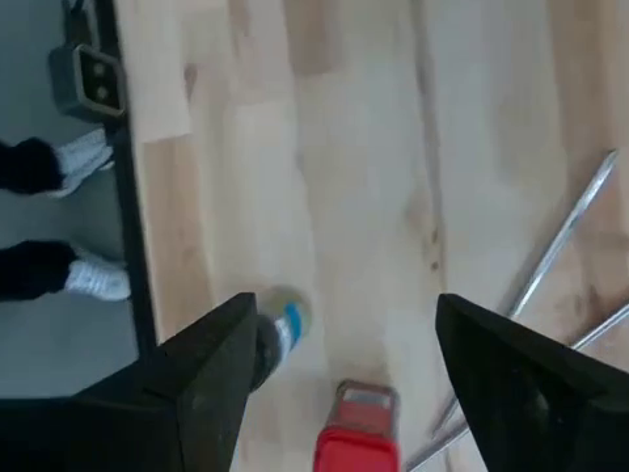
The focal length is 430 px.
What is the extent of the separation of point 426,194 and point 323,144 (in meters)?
0.08

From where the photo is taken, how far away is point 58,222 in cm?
125.6

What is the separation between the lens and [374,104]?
0.31m

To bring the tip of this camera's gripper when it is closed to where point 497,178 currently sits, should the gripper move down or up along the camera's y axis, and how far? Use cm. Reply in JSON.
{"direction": "up", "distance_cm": 5.8}

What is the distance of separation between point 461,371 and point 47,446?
0.264 feet

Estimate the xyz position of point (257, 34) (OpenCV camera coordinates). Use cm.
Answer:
(-4.4, -15.4, 32.5)

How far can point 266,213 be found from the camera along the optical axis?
12.93 inches

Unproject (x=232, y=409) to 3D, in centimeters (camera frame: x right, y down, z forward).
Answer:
(-1.7, 3.5, 8.5)

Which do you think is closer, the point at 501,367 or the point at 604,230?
the point at 501,367

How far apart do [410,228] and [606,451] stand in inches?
10.08

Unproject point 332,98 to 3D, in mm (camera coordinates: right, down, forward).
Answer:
(13, -101, 314)

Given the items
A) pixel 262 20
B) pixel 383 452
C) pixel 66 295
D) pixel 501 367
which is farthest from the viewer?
pixel 66 295

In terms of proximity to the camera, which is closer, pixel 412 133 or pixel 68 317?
pixel 412 133

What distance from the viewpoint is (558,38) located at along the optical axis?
0.923ft

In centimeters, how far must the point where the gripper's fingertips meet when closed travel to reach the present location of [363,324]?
21.3

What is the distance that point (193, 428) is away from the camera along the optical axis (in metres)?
0.06

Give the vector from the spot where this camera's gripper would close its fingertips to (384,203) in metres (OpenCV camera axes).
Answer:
(0.042, -0.042, 0.200)

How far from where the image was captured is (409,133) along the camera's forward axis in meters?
0.30

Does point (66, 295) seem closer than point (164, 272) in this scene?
No

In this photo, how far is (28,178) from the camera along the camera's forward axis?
1.05 metres

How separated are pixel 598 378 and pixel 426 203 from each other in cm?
24.7

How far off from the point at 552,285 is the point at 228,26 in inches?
11.96

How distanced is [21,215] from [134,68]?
1.20 meters

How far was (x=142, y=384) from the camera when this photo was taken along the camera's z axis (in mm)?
61

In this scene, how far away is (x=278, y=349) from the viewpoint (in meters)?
0.24

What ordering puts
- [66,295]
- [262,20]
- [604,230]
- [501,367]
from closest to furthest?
[501,367]
[604,230]
[262,20]
[66,295]

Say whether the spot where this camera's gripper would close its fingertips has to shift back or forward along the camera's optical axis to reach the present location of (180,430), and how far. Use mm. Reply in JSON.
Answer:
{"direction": "back", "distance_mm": 50}
